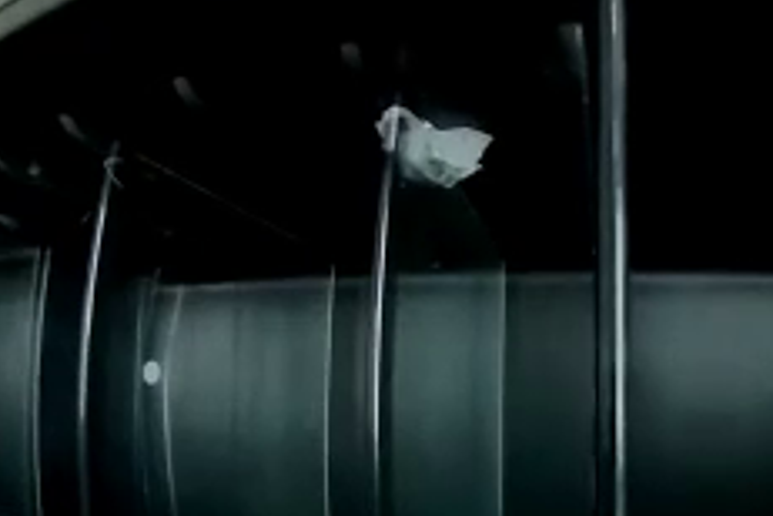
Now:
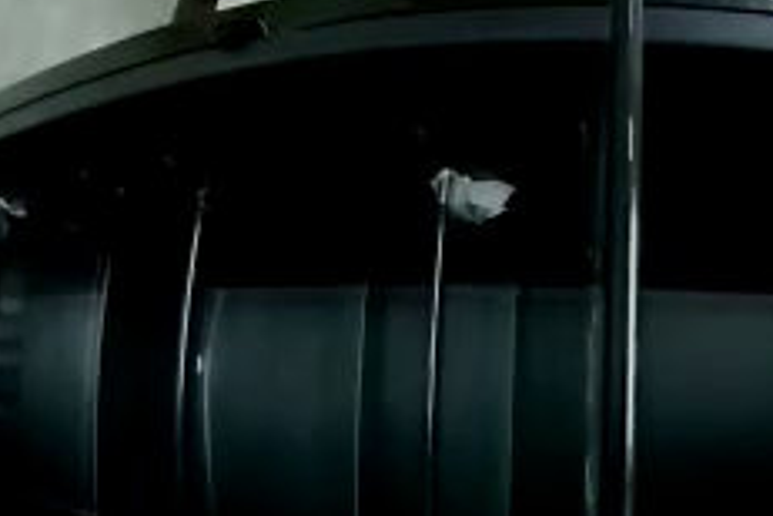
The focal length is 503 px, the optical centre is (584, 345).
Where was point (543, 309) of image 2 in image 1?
[537, 298]
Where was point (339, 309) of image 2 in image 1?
[306, 305]
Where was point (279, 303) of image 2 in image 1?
[241, 299]
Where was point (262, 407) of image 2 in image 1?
[226, 417]
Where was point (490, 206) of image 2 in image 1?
[460, 163]
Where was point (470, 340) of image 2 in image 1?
[454, 335]
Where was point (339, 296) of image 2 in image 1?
[305, 290]
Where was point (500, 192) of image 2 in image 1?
[472, 144]
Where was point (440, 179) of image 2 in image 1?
[387, 121]
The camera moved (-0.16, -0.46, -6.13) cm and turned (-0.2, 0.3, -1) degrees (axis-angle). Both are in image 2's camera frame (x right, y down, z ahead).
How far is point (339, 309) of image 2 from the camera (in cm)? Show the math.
In image 1: (306, 305)
Lens distortion: too large to triangulate
Depth by eye ≈ 44.7 cm
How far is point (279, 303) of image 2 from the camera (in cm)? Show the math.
In image 1: (241, 299)
Lens distortion: too large to triangulate
Depth by eye ≈ 45.2 cm
